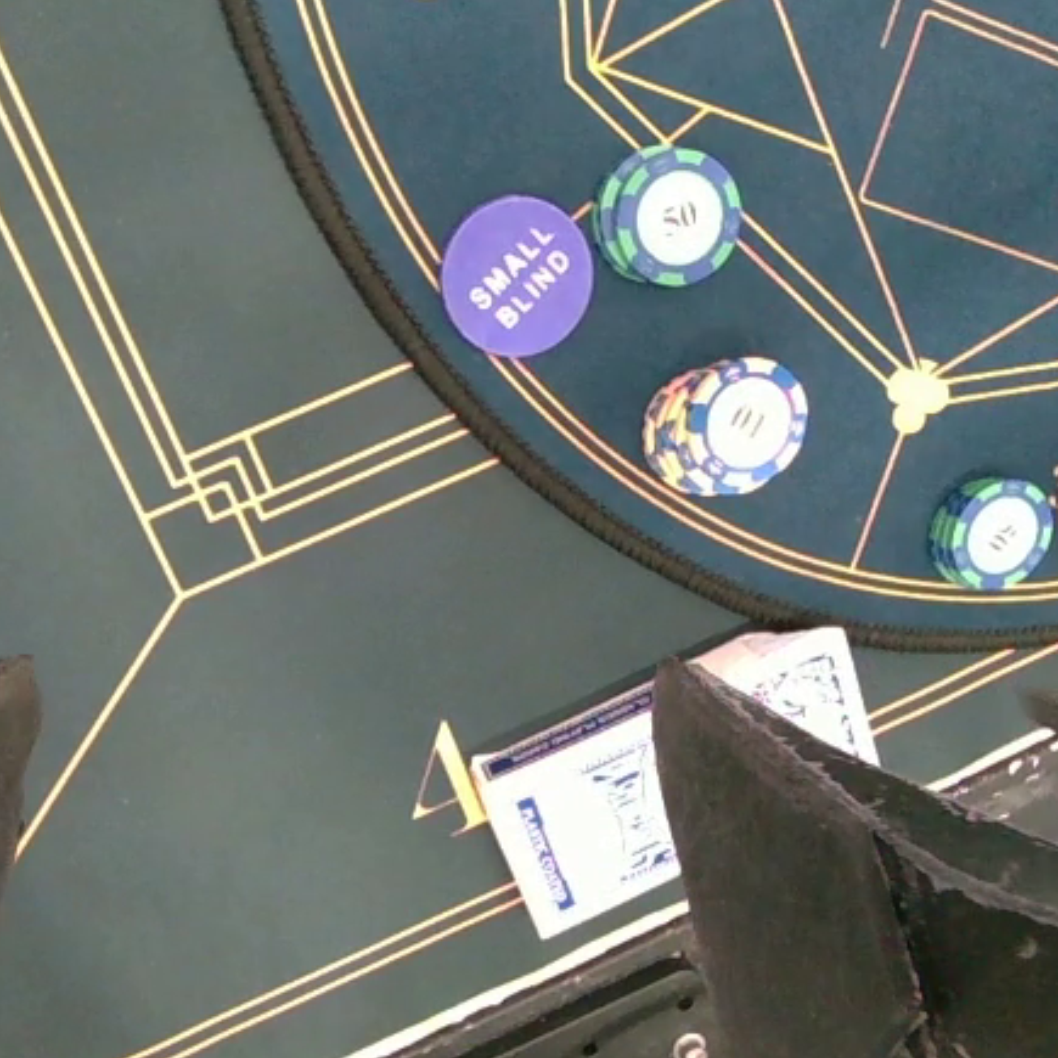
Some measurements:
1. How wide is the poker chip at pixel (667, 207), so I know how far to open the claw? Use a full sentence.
The poker chip at pixel (667, 207) is roughly 4.5 cm across.
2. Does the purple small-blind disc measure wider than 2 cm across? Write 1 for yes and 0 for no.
1
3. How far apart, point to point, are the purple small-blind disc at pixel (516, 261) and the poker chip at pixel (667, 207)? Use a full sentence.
From the purple small-blind disc at pixel (516, 261) to the poker chip at pixel (667, 207) it is 4.8 cm.
